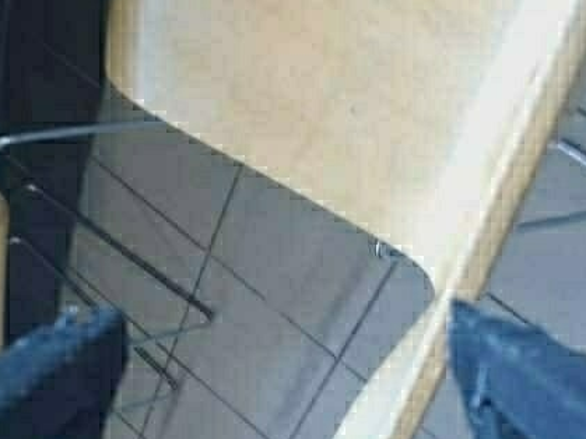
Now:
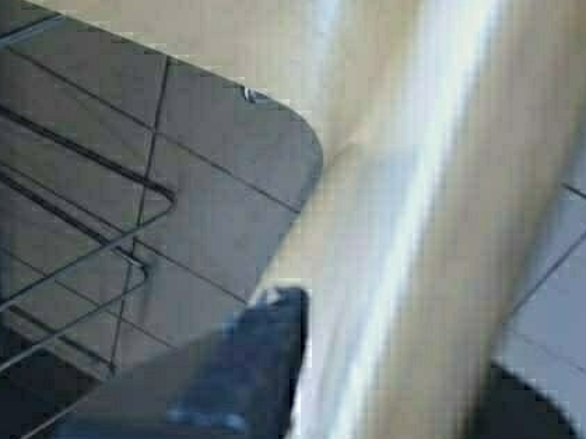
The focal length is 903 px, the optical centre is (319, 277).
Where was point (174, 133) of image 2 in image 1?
[222, 255]
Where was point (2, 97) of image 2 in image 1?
[88, 209]
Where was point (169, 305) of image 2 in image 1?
[188, 424]
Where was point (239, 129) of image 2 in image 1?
[280, 259]
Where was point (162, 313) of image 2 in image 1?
[180, 432]
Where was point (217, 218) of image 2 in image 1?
[246, 341]
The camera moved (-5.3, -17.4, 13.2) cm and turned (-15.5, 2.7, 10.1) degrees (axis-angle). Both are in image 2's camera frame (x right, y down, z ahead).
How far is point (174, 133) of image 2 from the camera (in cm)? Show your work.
Match in image 1: (222, 255)
Lens distortion: small
With the camera's turn undone = (222, 255) rotated by (15.5, -2.7, -10.1) degrees = (149, 26)
Disparity in y = 26 - 133 = -107 px
Pixels from centre = 26 - 277 = -251 px
Depth = (focal length * move down - pixels from centre * move ahead) / disparity = (903 * (-17.4) - (-251) * 13.2) / (-107) = (-15712.2 - (-3313.2)) / (-107) = -12399 / (-107) = 115.9 cm
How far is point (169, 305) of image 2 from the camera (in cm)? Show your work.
Match in image 1: (188, 424)
Lens distortion: small
With the camera's turn undone = (188, 424) rotated by (15.5, -2.7, -10.1) degrees = (152, 204)
Disparity in y = 204 - 305 = -101 px
Pixels from centre = 204 - 277 = -73 px
Depth = (focal length * move down - pixels from centre * move ahead) / disparity = (903 * (-17.4) - (-73) * 13.2) / (-101) = (-15712.2 - (-963.6)) / (-101) = -14748.6 / (-101) = 146.0 cm
